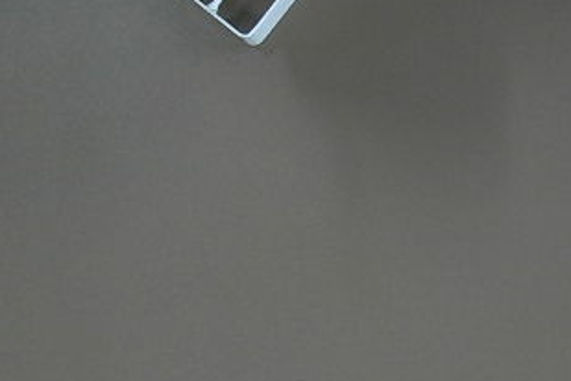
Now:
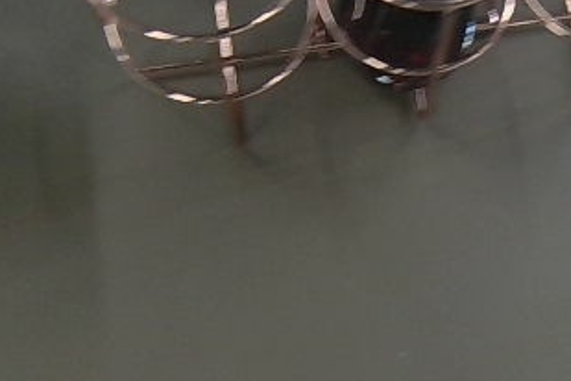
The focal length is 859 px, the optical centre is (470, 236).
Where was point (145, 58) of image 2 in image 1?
out of view
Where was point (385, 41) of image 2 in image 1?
out of view
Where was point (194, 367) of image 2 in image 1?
out of view
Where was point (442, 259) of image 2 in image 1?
out of view
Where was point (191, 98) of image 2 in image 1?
out of view
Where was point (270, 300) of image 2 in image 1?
out of view
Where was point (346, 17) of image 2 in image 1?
out of view
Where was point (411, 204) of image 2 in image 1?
out of view
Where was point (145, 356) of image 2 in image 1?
out of view
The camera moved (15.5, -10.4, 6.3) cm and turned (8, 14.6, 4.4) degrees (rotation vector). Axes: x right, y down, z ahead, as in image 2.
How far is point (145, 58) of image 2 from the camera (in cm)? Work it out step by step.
In image 1: out of view, so can't triangulate
Depth ≈ 41.3 cm
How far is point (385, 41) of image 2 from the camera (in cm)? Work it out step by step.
In image 1: out of view, so can't triangulate
Depth ≈ 37.0 cm
